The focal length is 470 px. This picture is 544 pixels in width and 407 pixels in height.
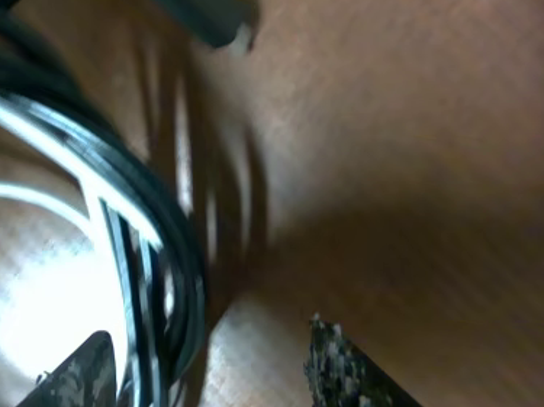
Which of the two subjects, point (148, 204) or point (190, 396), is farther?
point (190, 396)

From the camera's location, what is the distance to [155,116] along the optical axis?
110 mm

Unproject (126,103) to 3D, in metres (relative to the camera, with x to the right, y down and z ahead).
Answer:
(-0.035, -0.024, 0.110)

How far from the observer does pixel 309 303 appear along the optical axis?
0.113 m

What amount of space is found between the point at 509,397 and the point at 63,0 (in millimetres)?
139

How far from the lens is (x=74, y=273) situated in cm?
11.7

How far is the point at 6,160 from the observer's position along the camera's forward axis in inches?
4.49

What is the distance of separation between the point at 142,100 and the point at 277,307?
0.059 meters

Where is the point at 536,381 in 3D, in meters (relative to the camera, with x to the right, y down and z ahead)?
(0.057, 0.039, 0.112)

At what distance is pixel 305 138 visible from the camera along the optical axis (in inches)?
4.26

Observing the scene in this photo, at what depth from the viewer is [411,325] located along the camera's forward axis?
11.2 cm

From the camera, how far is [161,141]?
4.35 inches

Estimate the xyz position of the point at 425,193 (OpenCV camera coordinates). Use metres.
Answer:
(0.033, -0.002, 0.108)

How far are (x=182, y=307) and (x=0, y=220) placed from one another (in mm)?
57

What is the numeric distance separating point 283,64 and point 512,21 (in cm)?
4.6

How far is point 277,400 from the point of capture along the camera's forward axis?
4.62 inches

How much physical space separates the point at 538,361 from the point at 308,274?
5.3cm

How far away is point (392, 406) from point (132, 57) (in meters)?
0.090

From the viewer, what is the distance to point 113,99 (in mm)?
110
